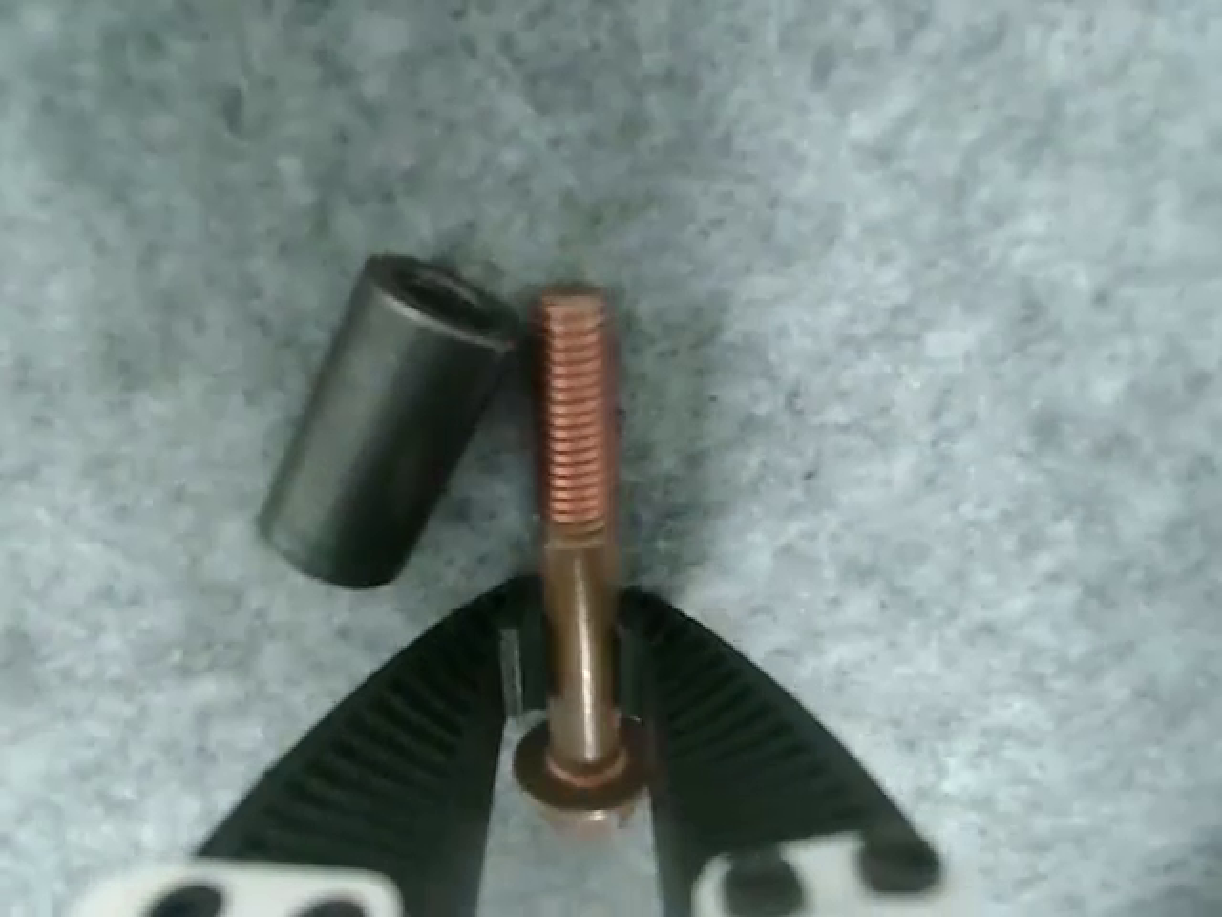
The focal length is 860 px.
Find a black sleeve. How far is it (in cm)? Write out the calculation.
Pixel: (382, 449)
Edges: (328, 581), (457, 277)
Size in the image = sqrt((457 - 328)^2 + (581 - 277)^2) = 330 px
True size ≈ 4.6 cm
Distance = focal length * true size / size in the image = 860 * 4.6 / 330 = 12.0 cm
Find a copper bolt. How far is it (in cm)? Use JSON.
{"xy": [573, 411], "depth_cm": 11.3}
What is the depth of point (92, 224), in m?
0.106
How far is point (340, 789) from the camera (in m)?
0.088
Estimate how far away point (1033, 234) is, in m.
0.108
